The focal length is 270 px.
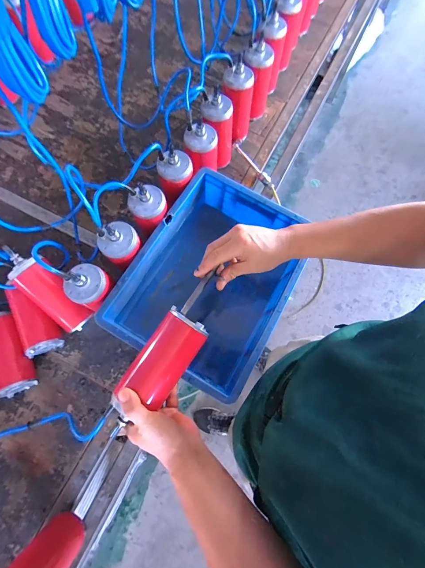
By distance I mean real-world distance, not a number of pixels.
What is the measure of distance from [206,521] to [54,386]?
17.44 inches

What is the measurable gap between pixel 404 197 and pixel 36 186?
186.1 cm

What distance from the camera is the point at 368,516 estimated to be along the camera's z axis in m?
0.19

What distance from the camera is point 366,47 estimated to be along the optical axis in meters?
1.92

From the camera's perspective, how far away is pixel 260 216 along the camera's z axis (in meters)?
0.62

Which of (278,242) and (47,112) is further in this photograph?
(47,112)

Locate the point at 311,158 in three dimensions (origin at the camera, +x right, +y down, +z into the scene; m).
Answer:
(0.626, -0.792, 1.706)

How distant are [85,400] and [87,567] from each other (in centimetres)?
104.1

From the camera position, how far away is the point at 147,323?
1.993 feet

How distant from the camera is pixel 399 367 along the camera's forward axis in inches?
9.29

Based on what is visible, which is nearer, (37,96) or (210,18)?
(37,96)

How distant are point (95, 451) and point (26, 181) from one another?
28.38 inches

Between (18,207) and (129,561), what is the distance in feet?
4.59

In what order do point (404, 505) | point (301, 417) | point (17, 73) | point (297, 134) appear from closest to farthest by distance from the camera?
1. point (404, 505)
2. point (301, 417)
3. point (17, 73)
4. point (297, 134)

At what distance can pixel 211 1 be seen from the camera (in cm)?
79.6

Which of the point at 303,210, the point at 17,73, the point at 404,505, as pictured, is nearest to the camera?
the point at 404,505

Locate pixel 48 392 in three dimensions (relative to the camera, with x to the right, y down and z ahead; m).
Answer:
(-0.362, 0.239, 0.605)

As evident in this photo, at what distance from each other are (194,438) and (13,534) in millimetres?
448

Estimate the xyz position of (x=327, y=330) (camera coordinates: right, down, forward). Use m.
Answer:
(0.600, 0.240, 1.420)

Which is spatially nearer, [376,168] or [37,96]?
[37,96]

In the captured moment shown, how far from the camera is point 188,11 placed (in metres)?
0.89

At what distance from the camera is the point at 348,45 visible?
0.93 metres

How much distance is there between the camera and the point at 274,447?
1.115 feet
